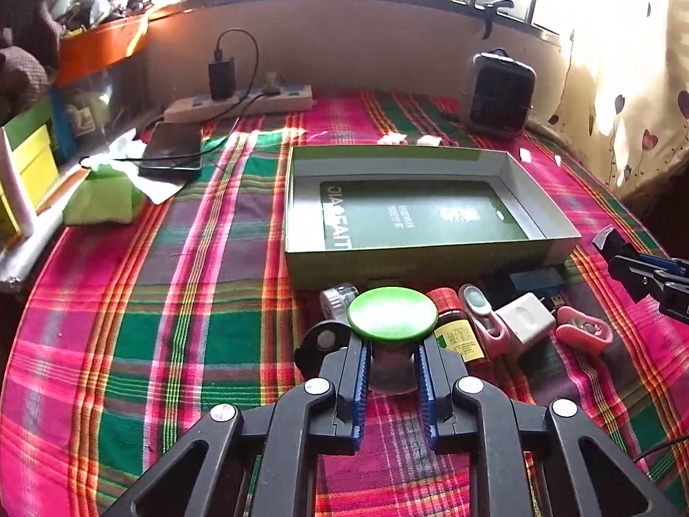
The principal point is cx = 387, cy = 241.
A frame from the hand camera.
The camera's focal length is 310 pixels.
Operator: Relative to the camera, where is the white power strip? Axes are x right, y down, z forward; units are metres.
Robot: (-0.146, -0.233, 0.434)
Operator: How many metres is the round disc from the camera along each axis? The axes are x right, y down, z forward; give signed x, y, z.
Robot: (-0.002, 0.024, 0.109)
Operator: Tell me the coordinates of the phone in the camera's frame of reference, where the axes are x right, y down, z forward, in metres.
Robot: (-0.280, -0.137, 0.307)
